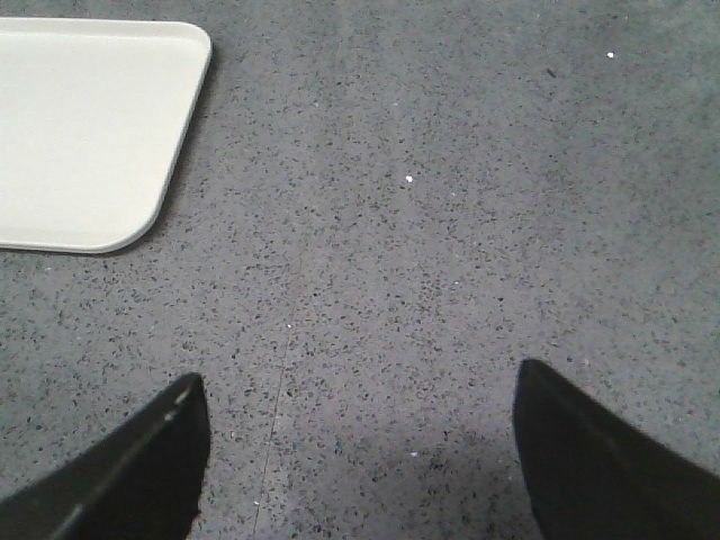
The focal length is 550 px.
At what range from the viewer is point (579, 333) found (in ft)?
0.99

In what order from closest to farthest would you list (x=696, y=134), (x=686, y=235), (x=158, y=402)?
(x=158, y=402), (x=686, y=235), (x=696, y=134)

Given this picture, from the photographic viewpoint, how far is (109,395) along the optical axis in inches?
11.56

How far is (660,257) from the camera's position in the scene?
1.072 ft

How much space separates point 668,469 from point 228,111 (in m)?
0.39

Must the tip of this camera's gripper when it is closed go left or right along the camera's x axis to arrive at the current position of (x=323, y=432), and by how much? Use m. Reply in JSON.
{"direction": "left", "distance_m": 0.021}

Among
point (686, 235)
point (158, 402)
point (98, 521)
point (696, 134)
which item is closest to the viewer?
point (98, 521)

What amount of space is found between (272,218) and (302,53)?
167 mm

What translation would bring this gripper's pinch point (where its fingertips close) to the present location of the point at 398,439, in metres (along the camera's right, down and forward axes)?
(0.017, 0.058, 0.157)

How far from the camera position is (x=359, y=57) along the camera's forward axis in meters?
0.44

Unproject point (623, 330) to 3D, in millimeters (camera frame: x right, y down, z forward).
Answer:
(142, 39, 302)

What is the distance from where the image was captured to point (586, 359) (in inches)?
11.57

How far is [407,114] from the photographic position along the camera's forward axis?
0.40m

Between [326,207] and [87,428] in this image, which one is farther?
[326,207]

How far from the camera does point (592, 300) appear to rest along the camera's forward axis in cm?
31.2

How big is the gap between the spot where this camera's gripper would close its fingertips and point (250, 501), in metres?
0.17

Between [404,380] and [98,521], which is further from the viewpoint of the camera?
[404,380]

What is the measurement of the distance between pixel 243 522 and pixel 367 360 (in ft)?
0.32

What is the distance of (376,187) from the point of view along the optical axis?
0.36 metres

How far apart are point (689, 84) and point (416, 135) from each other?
0.21 m

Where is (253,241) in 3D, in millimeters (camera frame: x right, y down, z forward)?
(-69, -11, 345)

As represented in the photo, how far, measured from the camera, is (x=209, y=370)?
0.979ft

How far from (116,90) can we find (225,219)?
0.525ft

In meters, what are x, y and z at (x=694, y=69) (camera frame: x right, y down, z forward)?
(0.248, -0.142, 0.417)

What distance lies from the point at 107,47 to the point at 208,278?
0.25 meters

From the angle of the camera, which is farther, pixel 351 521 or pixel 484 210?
pixel 484 210

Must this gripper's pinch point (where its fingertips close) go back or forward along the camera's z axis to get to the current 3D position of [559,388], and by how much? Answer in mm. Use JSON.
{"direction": "back", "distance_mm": 17}
